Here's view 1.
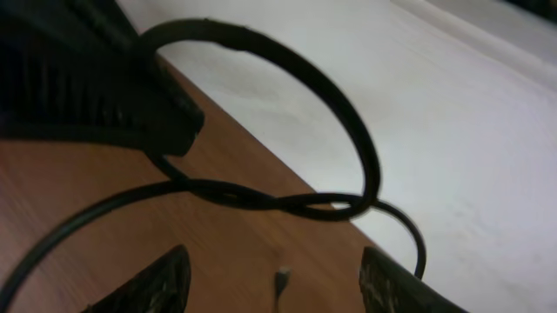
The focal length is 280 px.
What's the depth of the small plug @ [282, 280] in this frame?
46.1 cm
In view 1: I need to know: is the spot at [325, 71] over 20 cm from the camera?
yes
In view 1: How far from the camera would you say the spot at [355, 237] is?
53.1 cm
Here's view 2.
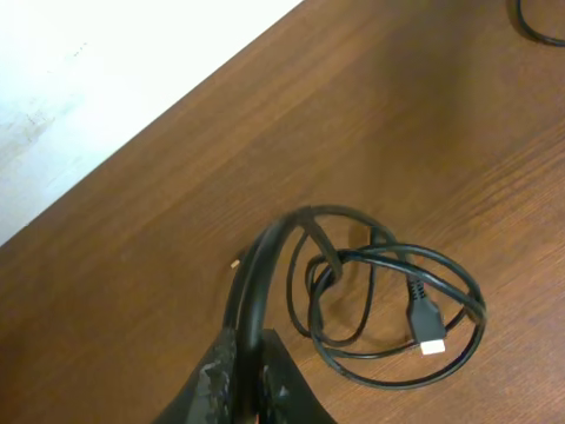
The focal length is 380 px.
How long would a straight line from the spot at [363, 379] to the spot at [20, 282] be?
54.0 cm
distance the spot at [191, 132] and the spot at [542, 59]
46.9 cm
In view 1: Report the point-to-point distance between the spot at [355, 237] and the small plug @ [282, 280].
16.3 cm
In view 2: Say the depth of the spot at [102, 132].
56.9 cm
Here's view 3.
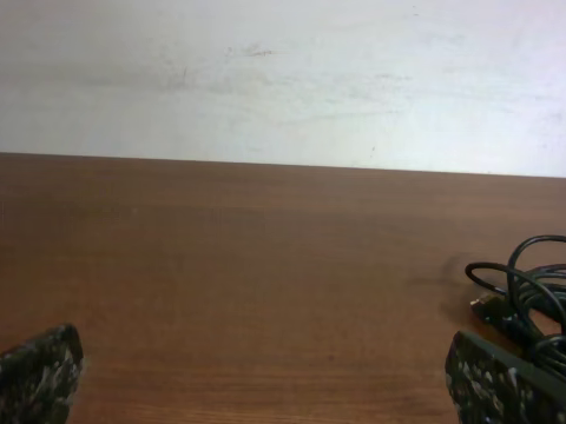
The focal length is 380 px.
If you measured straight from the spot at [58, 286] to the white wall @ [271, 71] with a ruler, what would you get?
39.4 cm
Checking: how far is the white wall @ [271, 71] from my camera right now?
55.6 cm
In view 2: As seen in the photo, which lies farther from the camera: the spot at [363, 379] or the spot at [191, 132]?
the spot at [191, 132]
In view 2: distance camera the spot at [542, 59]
48.0 cm
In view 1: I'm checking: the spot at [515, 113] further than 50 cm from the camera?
no
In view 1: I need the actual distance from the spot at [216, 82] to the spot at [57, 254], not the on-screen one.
42.1 cm
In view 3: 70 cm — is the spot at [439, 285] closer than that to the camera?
yes
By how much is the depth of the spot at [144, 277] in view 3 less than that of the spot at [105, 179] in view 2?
23.1 cm
